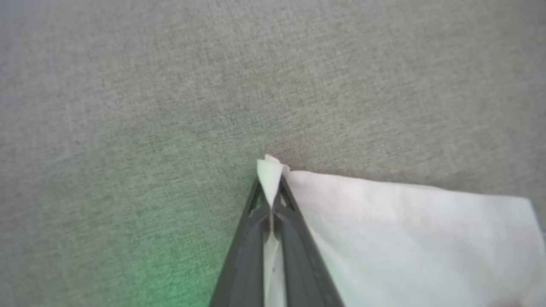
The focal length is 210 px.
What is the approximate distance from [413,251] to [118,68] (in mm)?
167

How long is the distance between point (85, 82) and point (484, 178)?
0.206 meters

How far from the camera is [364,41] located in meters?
0.103

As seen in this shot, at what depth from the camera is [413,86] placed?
0.103m

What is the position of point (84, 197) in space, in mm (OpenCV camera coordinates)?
(-90, 25, 97)

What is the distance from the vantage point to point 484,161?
0.103 metres

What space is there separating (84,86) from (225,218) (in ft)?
0.311

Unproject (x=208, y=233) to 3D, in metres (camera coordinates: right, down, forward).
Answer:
(-0.030, 0.041, 0.097)

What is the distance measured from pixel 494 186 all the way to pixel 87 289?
21.0cm

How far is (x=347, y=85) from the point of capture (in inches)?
4.03

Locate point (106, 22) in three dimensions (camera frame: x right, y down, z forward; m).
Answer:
(-0.083, -0.061, 0.100)

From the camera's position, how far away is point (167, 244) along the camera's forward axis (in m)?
0.097

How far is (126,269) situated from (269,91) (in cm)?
10.9

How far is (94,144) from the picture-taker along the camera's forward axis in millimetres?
98

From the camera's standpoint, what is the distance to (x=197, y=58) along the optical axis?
101 millimetres

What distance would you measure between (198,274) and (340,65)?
121mm

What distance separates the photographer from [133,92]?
3.91 inches

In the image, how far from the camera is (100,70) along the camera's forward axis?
0.099m
